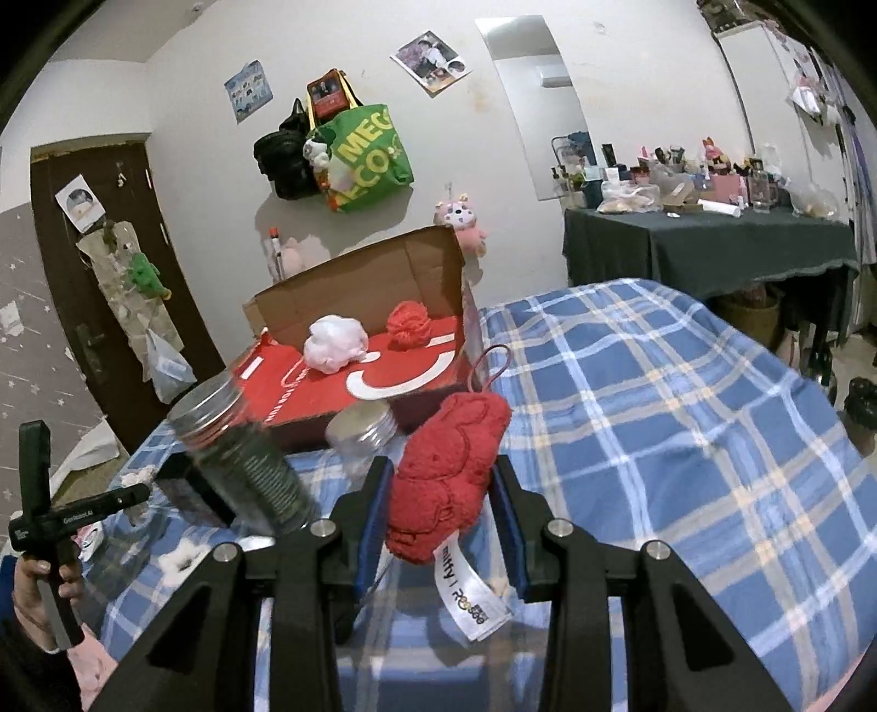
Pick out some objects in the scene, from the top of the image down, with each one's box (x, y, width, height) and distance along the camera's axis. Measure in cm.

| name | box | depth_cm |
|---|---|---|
| green tote bag | [305, 72, 109, 140] | 95.8 |
| black backpack | [253, 98, 67, 102] | 89.8 |
| pink plush toy | [435, 194, 52, 63] | 113.1 |
| red cardboard box | [235, 226, 248, 226] | 40.4 |
| pink plush toy | [281, 239, 23, 39] | 124.6 |
| red pom-pom | [386, 301, 45, 49] | 43.8 |
| white pom-pom | [303, 314, 65, 60] | 42.2 |
| glass jar | [168, 372, 150, 165] | 17.1 |
| glass jar | [326, 400, 71, 91] | 17.5 |

